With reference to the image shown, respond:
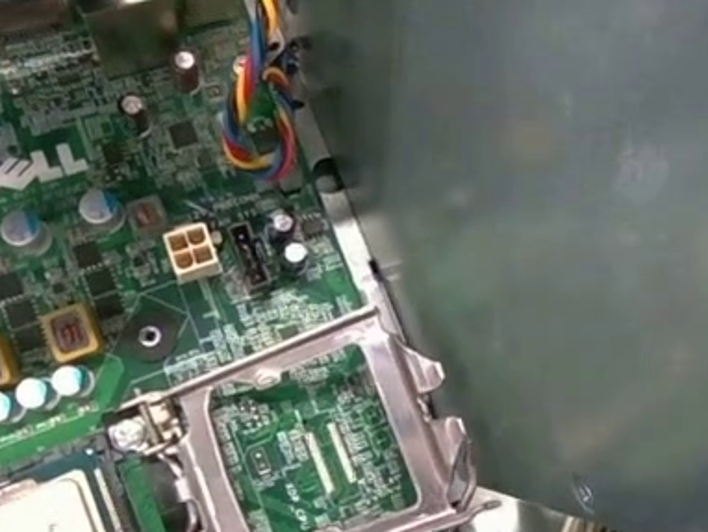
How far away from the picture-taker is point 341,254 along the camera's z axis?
186 millimetres

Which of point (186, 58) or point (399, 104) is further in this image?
point (186, 58)

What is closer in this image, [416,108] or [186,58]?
[416,108]

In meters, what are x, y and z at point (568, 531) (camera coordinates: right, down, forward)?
(0.052, 0.064, 0.171)

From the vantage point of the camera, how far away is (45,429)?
168 mm

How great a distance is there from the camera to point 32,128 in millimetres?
181

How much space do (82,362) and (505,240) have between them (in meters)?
0.106

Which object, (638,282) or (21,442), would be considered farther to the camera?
(21,442)

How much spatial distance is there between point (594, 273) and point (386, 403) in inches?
3.75

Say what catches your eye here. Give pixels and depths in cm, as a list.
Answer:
- grey metal wall (618,190): 7.8 cm
- green motherboard (62,245): 17.7 cm

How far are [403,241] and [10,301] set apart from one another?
3.52 inches

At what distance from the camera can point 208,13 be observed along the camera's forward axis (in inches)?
7.40

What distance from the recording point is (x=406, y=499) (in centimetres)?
17.7

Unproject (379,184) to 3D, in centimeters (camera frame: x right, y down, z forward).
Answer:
(0.6, -1.8, 16.6)

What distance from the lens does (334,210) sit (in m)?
0.198

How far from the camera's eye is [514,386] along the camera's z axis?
130 mm

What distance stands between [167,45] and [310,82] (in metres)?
0.036

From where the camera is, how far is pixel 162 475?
0.168 m
